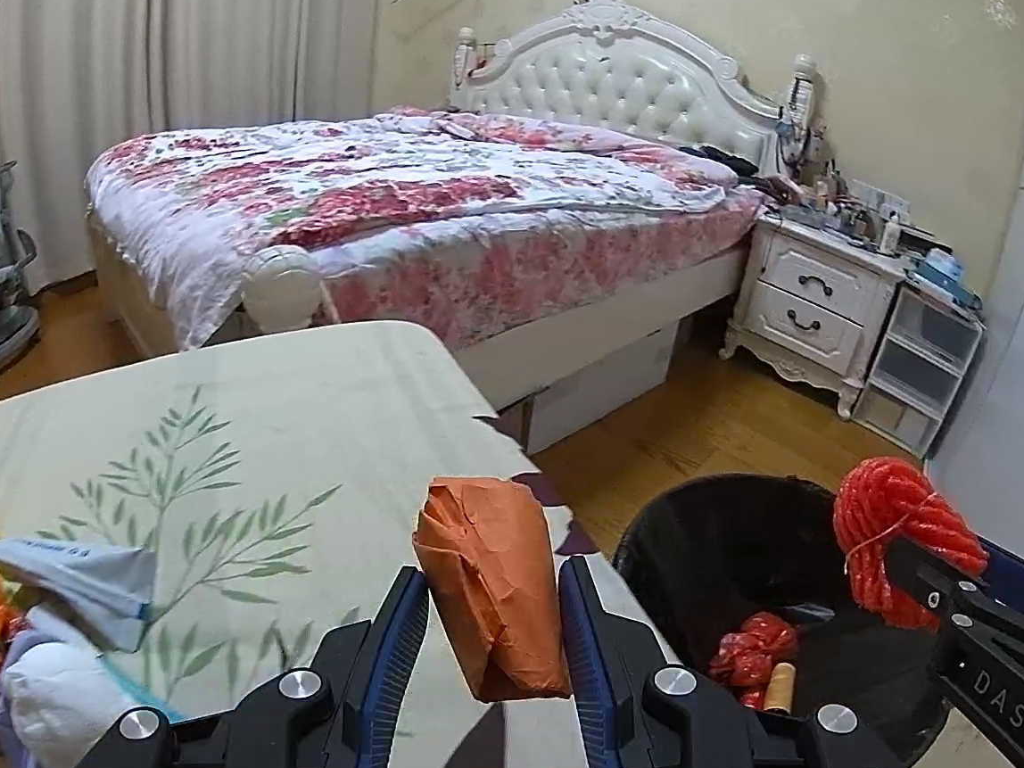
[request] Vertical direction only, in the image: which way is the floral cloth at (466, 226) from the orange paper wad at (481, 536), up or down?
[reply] up
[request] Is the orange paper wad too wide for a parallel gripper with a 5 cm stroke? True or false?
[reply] False.
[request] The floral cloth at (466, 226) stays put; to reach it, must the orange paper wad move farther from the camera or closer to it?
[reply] farther
